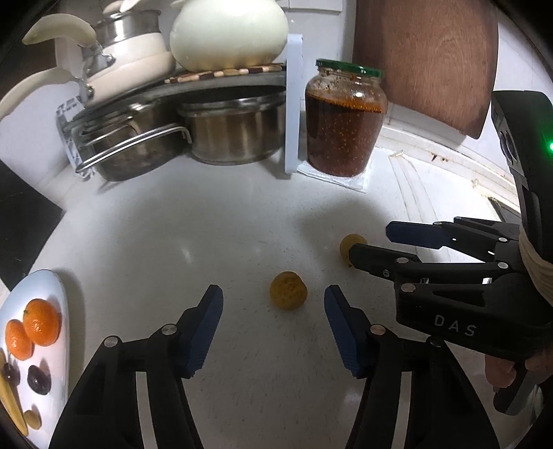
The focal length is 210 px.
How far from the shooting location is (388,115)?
0.301 metres

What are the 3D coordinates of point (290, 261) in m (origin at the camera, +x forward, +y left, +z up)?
(0.178, -0.014, -0.023)

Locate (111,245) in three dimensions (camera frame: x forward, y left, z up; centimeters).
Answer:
(18.6, 18.1, -1.3)

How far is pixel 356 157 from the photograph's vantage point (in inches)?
9.31

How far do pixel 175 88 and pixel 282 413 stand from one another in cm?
30.0

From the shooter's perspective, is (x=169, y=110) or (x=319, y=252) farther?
(x=169, y=110)

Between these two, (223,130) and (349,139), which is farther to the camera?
(223,130)

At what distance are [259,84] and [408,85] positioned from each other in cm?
25.2

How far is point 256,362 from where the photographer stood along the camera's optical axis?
123 mm

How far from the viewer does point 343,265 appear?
0.175 m

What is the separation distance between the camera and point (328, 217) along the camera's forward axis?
0.214 meters

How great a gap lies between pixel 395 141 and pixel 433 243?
0.278 m

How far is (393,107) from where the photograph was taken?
286 millimetres

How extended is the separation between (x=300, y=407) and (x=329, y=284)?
0.319 ft

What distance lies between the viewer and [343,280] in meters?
0.165

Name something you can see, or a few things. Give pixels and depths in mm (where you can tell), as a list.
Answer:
- wooden board [425, 59]
- darker fruit [289, 291]: 139 mm
- white plate [52, 287]

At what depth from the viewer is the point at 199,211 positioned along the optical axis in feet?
0.722

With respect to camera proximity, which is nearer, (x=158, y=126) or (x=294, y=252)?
(x=294, y=252)
